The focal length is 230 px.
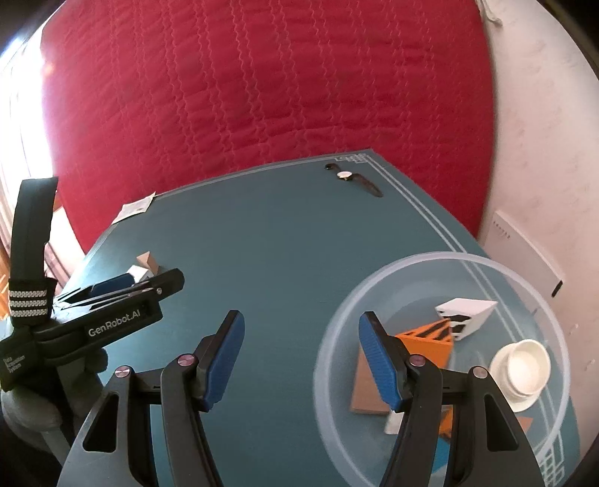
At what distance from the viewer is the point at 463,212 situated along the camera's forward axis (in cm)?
69.5

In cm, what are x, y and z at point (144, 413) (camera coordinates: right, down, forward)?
(-5.6, 5.8, 5.3)

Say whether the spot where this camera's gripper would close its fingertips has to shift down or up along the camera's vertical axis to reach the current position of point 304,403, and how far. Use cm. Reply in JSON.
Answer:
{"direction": "down", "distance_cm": 7.6}

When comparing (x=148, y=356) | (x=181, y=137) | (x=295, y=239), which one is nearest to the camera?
(x=148, y=356)

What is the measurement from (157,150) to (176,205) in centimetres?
22.5

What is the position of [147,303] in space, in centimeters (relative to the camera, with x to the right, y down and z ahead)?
(-9.5, 3.1, 11.8)

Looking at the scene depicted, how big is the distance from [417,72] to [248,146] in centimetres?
52.7

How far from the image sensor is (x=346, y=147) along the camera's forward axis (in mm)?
572

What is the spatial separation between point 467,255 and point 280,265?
8.16 inches

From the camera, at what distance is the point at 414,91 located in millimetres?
463

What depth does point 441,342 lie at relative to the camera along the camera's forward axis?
119 mm

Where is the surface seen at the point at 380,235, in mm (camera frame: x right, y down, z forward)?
(104, -22, 285)

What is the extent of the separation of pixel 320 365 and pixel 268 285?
127mm

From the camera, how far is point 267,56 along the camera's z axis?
413 millimetres

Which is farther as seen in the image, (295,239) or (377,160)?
(377,160)

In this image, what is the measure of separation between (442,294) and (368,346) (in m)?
0.147

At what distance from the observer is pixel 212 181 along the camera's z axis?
1.855 ft

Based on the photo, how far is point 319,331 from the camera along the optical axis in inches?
7.69

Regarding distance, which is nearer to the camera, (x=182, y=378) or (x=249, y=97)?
(x=182, y=378)

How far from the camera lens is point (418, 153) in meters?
0.574

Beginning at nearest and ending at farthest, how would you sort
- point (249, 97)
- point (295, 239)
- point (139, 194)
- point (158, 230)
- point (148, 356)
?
point (148, 356) < point (295, 239) < point (158, 230) < point (249, 97) < point (139, 194)

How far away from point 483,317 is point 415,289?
2.91 inches

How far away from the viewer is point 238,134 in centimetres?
54.3

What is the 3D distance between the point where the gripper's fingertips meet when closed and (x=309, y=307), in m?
0.090

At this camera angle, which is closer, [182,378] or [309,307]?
[182,378]

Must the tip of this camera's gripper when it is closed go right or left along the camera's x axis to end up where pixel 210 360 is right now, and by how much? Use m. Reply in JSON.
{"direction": "left", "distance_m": 0.034}

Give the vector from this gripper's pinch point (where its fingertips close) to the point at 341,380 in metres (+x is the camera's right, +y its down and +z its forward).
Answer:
(0.028, 0.053, 0.012)
